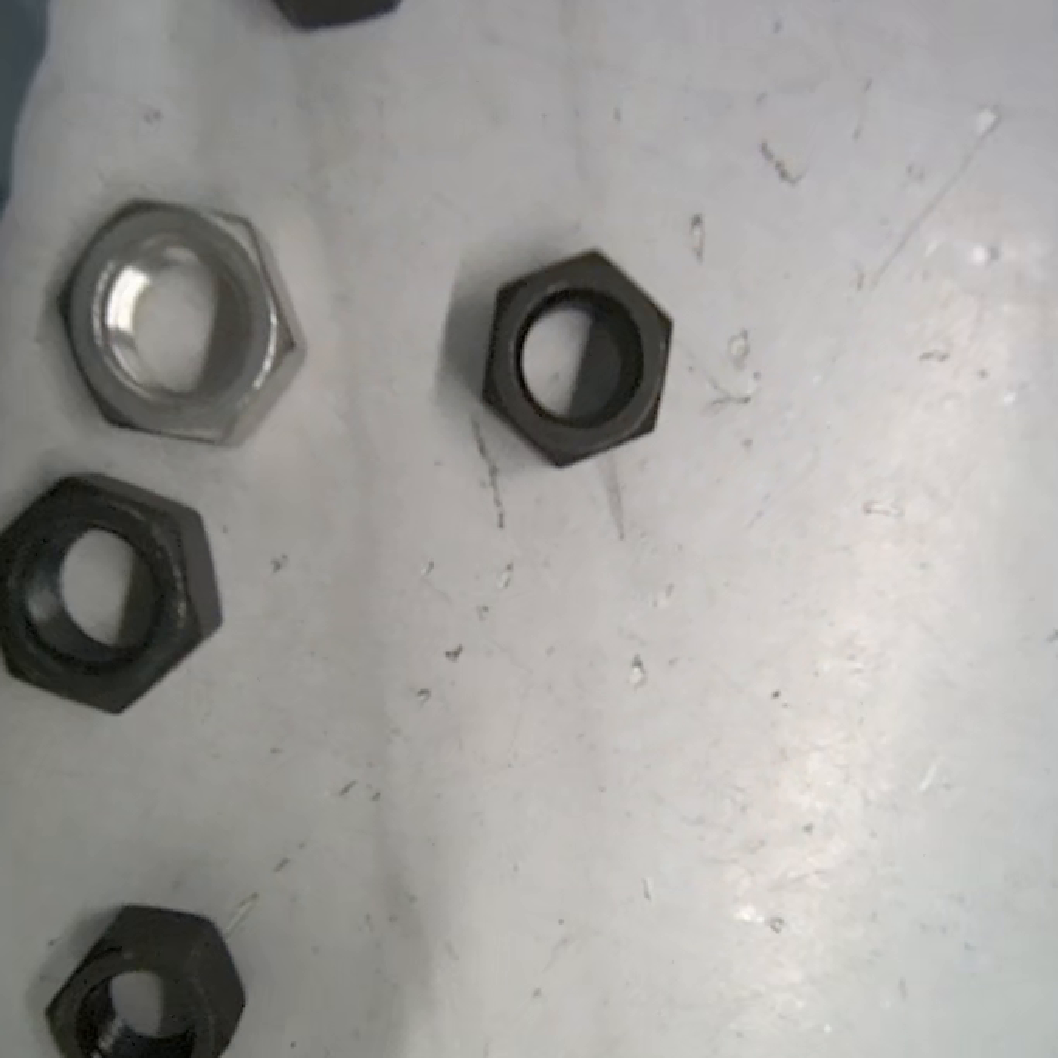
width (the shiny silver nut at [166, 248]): 1.0 inches
